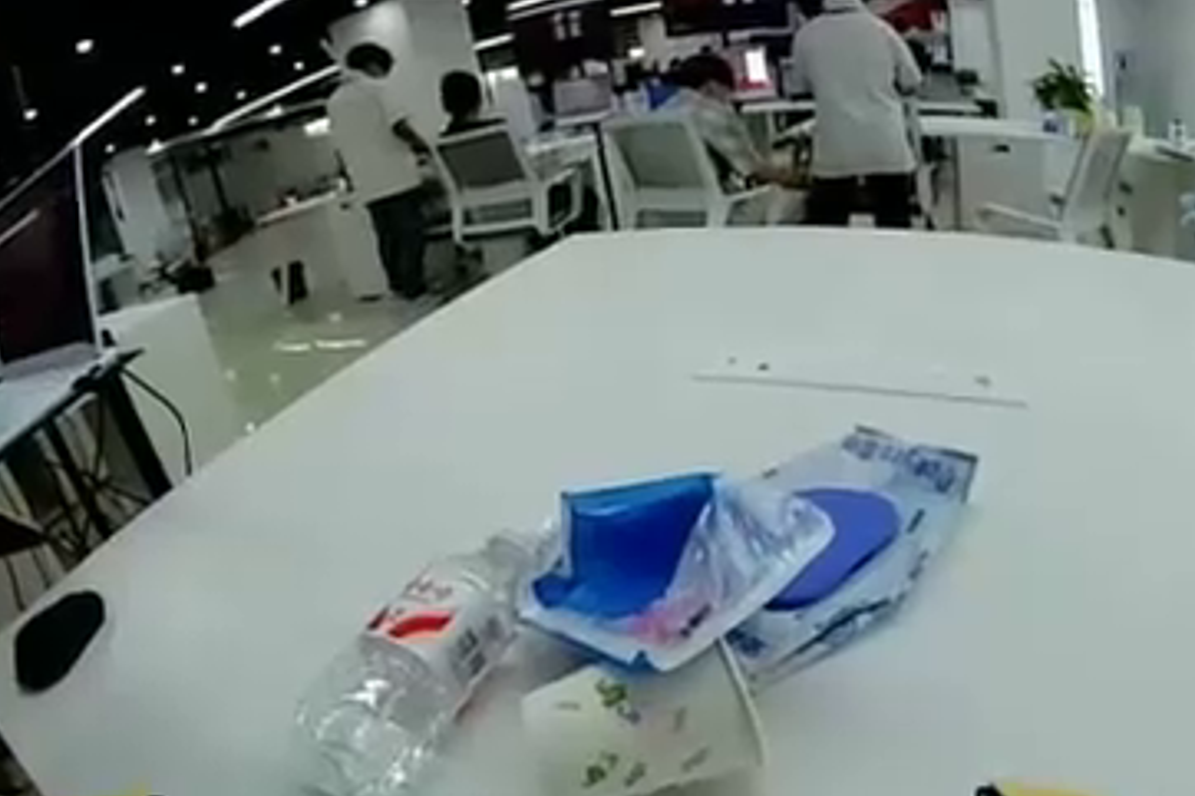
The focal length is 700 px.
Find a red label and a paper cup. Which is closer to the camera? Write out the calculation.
Red label: pixel (424, 622), depth ~ 30.8 cm
Paper cup: pixel (638, 728), depth ~ 24.0 cm
Depths: 24.0 < 30.8
Closer to the camera: paper cup
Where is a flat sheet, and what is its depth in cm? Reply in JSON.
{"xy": [853, 378], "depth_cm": 54.6}
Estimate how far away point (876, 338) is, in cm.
60.4
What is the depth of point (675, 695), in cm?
23.9
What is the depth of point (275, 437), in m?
0.681
